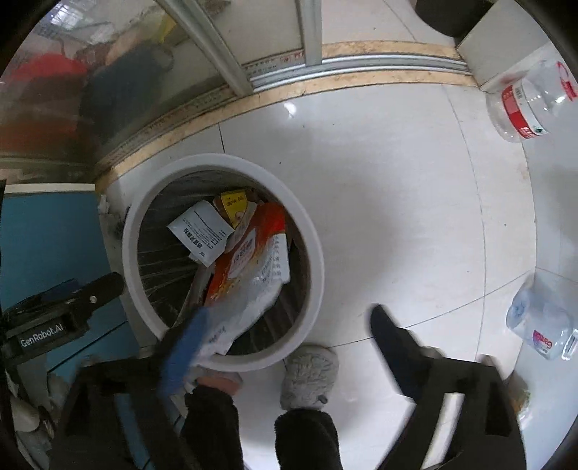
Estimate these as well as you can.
the yellow packet @ (233, 204) distance from lens ... 30.5 centimetres.
range to the white printed paper @ (201, 229) ... 29.8 centimetres.
the sliding door track @ (361, 68) z distance from camera ... 37.8 centimetres.
